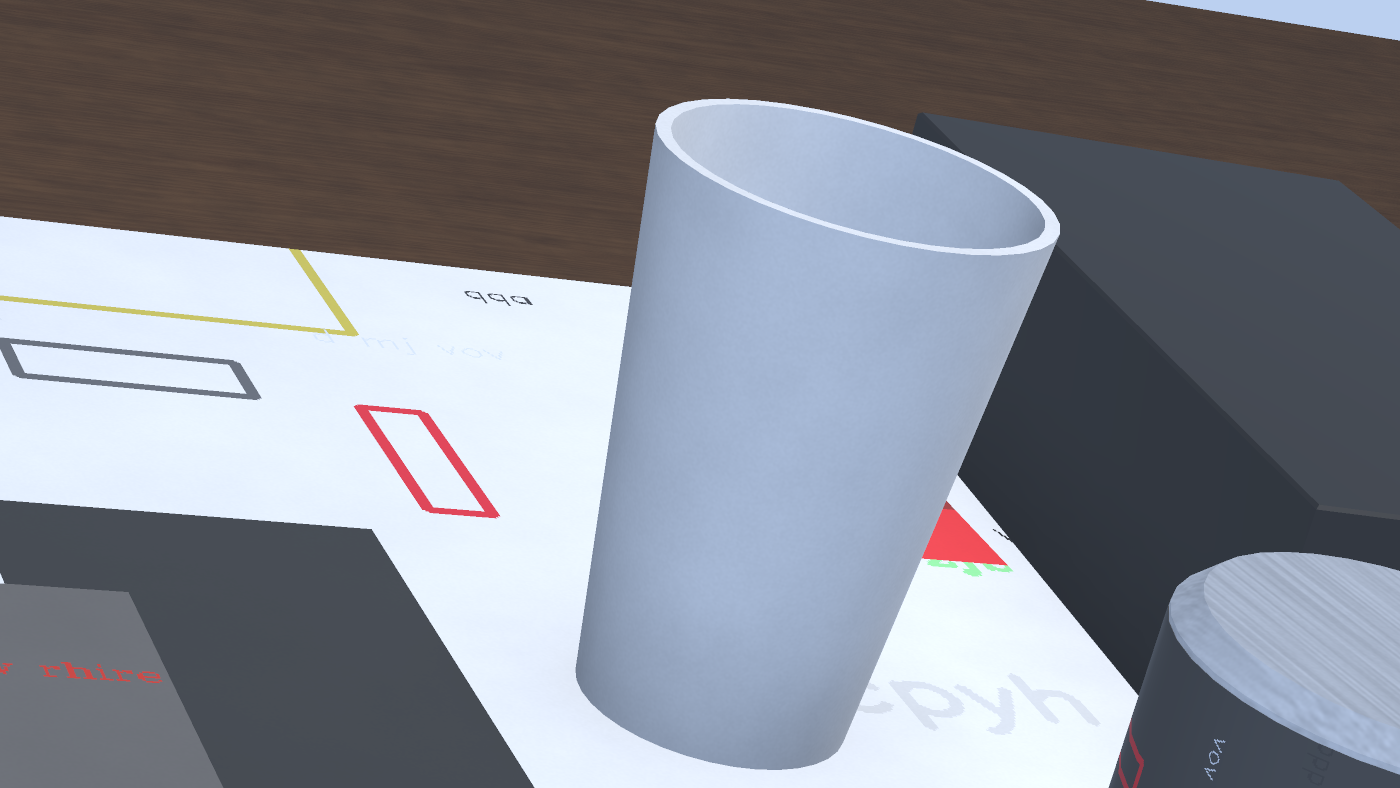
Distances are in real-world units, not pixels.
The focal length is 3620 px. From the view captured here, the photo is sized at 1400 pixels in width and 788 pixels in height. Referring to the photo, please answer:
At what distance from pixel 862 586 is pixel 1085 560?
137 mm

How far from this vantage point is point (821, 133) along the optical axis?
72.9 centimetres

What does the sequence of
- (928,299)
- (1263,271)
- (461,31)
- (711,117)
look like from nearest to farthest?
1. (928,299)
2. (711,117)
3. (1263,271)
4. (461,31)

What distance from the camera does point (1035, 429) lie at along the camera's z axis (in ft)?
2.796

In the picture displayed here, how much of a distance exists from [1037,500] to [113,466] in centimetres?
21.9

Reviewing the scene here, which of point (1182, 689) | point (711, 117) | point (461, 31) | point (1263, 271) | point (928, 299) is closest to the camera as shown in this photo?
point (1182, 689)

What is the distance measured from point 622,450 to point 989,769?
10.5cm

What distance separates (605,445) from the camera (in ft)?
2.789

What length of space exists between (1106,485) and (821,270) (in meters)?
0.176

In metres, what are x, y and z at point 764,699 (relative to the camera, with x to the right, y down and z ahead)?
(0.012, 0.059, 0.700)

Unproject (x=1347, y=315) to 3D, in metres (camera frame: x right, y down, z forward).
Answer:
(0.154, -0.019, 0.862)

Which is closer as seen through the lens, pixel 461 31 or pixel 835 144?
pixel 835 144

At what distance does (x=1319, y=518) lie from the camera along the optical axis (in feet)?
2.395

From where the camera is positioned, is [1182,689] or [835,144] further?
[835,144]

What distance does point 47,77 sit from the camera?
4.031 meters

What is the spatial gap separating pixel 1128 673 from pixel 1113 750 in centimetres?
3.8

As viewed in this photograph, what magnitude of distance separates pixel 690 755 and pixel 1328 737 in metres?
0.212

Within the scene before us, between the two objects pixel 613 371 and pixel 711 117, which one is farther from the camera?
pixel 613 371

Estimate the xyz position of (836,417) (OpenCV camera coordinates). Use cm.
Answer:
(2.5, 0.4, 67.3)

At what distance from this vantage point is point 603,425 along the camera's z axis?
2.828ft

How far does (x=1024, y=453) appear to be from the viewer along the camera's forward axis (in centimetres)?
85.6

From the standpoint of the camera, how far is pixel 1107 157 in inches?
37.13

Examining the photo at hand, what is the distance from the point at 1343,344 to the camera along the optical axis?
0.839 m
